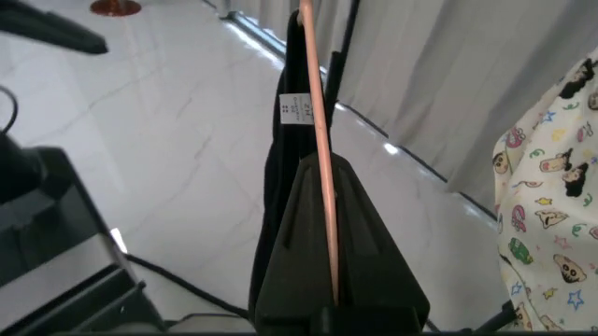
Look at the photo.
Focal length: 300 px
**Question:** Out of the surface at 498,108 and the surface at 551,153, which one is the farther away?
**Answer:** surface at 498,108

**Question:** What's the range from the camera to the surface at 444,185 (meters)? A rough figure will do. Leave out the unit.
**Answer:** 1.6

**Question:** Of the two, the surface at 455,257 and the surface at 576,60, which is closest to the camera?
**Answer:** surface at 576,60

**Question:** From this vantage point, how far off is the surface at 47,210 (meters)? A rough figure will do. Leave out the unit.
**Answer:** 0.4

